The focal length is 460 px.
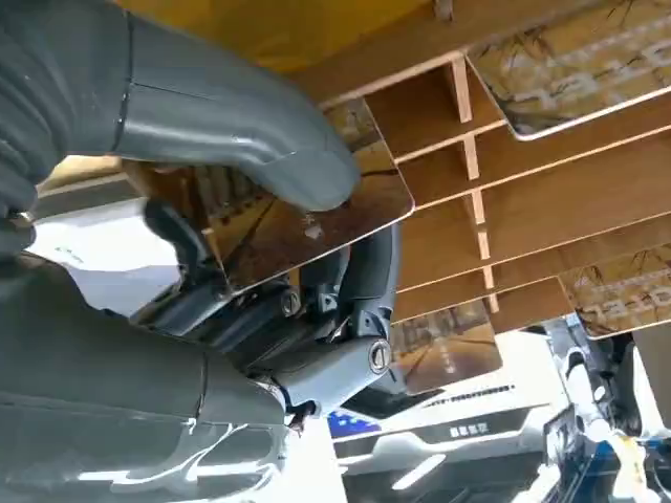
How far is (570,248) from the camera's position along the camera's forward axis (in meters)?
0.232

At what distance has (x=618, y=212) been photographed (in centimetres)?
20.3

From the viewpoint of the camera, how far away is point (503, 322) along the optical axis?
0.262 meters

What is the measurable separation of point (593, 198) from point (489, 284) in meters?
0.065

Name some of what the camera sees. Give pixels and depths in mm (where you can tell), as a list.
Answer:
- brown card [322, 225]
- rack [575, 189]: 213 mm

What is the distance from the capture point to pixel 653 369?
31.8 cm

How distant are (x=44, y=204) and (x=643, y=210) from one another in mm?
300

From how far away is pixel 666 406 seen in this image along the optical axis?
306 mm

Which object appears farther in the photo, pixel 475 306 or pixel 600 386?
pixel 600 386

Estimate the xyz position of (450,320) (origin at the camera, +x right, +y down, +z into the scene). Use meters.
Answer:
(0.068, 0.041, 0.266)

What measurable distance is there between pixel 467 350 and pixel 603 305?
76 millimetres

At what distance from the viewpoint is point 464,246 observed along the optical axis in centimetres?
22.4

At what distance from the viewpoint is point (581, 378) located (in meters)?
1.820

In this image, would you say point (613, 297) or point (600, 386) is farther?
point (600, 386)

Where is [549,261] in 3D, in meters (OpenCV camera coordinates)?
(0.112, 0.005, 0.234)

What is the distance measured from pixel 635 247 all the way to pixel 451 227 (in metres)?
0.092

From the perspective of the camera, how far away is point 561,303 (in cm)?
25.1
